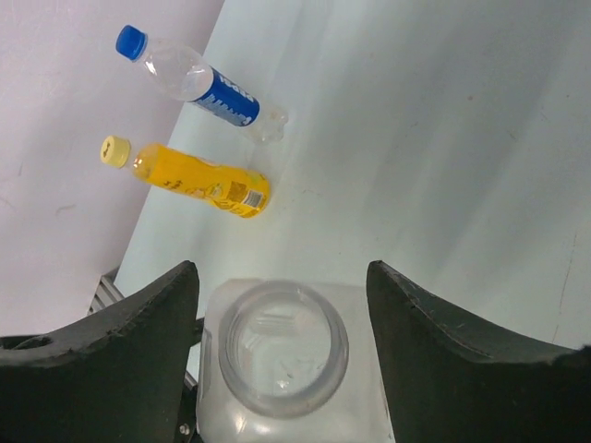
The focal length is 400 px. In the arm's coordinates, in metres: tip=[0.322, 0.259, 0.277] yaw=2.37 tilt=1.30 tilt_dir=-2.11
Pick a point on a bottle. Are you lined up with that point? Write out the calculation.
Bottle: pixel (191, 82)
Going straight down, the gripper lands at: (487, 317)
Gap right in the picture ~ -0.217 m
Gap up in the picture ~ 0.258 m
Picture right, in the arm's axes = (cos(yaw), sin(yaw)) = (cos(2.37), sin(2.37)) = (-0.717, 0.697)
Picture up, in the arm's axes = (-sin(yaw), cos(yaw)) = (-0.697, -0.717)
Move = gap right * picture right + gap up * picture up = -0.217 * (-0.717, 0.697) + 0.258 * (-0.697, -0.717) = (-0.024, -0.336) m
Goal = tip + move = (0.322, 0.259) + (-0.024, -0.336) = (0.298, -0.077) m
Length of the move = sqrt((-0.024)**2 + (-0.336)**2) = 0.337 m
Lined up (within 0.02 m)? 0.337 >= 0.02, so no
